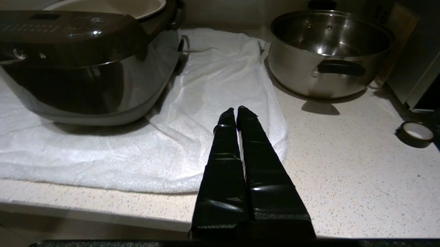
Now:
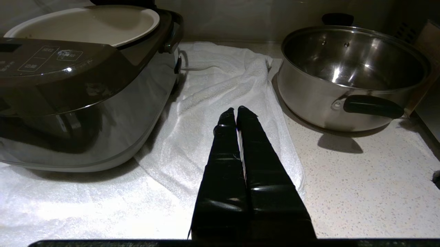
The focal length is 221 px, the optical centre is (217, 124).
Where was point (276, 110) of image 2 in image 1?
[267, 83]
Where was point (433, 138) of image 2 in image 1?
[400, 103]
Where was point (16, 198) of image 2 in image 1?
[50, 147]
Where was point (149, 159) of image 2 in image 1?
[158, 118]
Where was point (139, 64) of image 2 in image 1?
[151, 34]
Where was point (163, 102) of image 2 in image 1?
[169, 75]
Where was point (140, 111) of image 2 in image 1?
[151, 73]
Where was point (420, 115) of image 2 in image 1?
[389, 83]
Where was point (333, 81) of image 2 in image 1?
hidden
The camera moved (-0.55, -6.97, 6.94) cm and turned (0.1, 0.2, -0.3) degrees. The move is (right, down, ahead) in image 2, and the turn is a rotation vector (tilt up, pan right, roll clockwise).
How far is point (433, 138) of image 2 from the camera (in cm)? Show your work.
In image 1: (400, 103)
Lens distortion: too large to triangulate
Estimated depth ≈ 40.0 cm
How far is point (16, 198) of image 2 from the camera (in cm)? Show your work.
In image 1: (50, 147)
Lens distortion: small
Without the rotation = (50, 147) rotated by (-0.1, -0.2, 0.3) degrees = (49, 147)
Disparity in y = 147 − 198 = -51 px
Pixels from centre = 147 − 124 = 23 px
Depth = (focal length × move down − pixels from centre × move ahead) ÷ disparity = (221 × (-6.97) − 23 × 6.94) ÷ (-51) = (-1540.37 − 159.62) ÷ (-51) = -1699.99 ÷ (-51) = 33.3 cm
